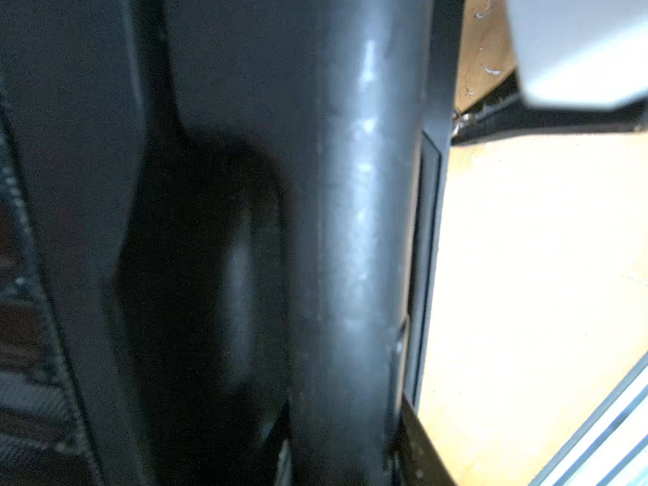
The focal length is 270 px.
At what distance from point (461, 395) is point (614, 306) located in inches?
6.08

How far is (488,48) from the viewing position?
0.203 meters

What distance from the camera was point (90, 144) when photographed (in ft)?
0.169

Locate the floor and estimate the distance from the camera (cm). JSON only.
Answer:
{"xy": [531, 274], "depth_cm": 23.3}

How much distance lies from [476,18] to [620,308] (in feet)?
0.843

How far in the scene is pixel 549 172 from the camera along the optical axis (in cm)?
21.3

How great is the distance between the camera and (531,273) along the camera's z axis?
0.766ft

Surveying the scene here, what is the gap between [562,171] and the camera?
211 millimetres

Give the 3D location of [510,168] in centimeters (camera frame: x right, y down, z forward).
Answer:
(15.4, -5.8, 21.8)

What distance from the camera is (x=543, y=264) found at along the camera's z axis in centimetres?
23.0

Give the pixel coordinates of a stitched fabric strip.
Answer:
(28, 233)

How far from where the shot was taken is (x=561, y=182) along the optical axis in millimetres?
213

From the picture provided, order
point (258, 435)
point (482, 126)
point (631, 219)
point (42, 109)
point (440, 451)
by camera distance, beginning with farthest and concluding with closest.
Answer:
point (440, 451)
point (631, 219)
point (482, 126)
point (258, 435)
point (42, 109)

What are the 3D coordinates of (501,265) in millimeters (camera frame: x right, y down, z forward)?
(159, 19, 237)

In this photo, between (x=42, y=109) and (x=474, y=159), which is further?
(x=474, y=159)

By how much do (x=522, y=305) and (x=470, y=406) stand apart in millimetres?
114

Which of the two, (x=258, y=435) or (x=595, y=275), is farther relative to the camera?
(x=595, y=275)

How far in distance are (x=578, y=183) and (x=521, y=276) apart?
0.082m

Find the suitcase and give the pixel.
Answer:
[354, 211]

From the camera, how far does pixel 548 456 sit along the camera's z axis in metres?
0.270
